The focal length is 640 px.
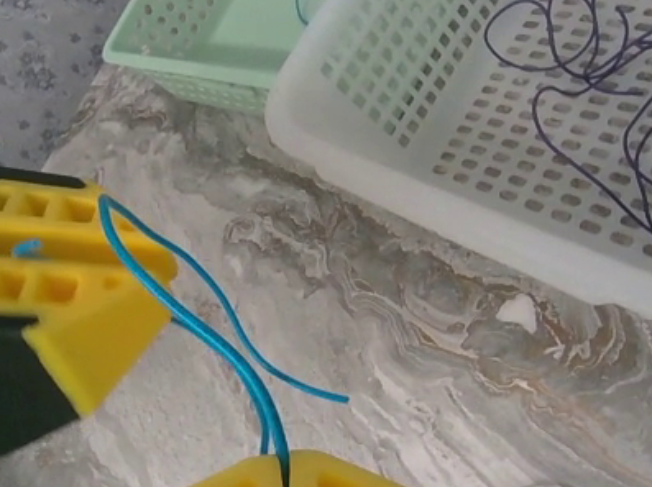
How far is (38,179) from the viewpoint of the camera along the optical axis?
0.617 ft

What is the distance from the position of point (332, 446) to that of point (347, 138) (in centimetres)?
17.3

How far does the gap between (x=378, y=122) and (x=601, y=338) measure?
0.544 feet

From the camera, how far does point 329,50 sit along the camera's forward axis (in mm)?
344

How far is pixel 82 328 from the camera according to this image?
0.155 m

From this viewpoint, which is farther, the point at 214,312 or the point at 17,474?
the point at 17,474

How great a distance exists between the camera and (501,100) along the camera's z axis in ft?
1.262

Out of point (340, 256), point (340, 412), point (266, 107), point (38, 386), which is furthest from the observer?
point (340, 256)

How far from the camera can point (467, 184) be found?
0.374 m

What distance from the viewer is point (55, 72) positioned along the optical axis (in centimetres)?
70.7

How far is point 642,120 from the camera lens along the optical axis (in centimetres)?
33.5

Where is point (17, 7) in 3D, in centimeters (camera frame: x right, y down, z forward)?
(-32.8, -25.2, 65.6)

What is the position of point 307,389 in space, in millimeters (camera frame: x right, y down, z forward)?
(-11, 85, 374)

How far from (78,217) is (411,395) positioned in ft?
0.724

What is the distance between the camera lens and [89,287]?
16.1cm

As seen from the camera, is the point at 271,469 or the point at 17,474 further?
the point at 17,474
